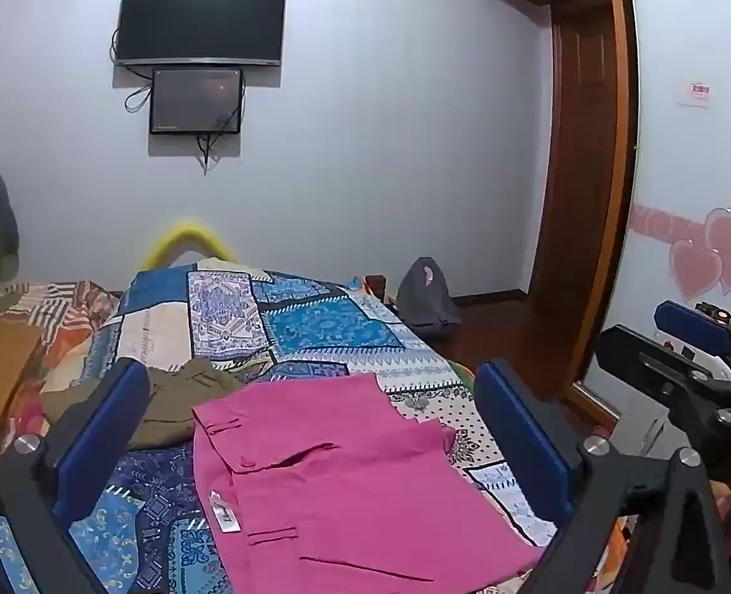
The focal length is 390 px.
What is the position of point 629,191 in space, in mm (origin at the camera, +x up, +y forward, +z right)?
(347, 1174, 1003)

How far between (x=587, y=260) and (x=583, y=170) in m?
0.53

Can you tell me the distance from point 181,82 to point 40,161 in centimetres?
74.9

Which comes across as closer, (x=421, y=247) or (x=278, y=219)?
(x=278, y=219)

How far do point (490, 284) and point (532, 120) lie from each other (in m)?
1.11

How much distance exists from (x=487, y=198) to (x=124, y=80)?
6.731 ft

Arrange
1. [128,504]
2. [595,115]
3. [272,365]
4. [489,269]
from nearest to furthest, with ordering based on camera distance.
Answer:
[128,504] → [272,365] → [595,115] → [489,269]

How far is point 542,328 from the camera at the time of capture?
2.26 meters

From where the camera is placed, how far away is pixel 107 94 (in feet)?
4.01

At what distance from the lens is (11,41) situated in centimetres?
88.6

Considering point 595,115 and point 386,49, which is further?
point 595,115

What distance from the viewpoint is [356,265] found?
2033 millimetres

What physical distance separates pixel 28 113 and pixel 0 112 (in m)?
0.17

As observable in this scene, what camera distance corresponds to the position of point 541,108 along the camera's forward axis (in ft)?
7.10

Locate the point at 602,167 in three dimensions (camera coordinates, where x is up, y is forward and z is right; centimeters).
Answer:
(68.3, 186.3, 140.2)

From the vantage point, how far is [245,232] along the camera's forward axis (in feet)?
5.67

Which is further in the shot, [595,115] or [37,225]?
[595,115]

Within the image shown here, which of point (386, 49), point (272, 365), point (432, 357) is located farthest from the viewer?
point (386, 49)

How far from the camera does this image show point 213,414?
0.50m

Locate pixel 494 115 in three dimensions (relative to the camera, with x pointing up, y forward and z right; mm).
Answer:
(1035, 2037, 798)

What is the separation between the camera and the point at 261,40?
4.440 ft

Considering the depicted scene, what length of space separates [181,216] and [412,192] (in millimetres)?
1174

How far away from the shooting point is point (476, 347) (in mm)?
1989
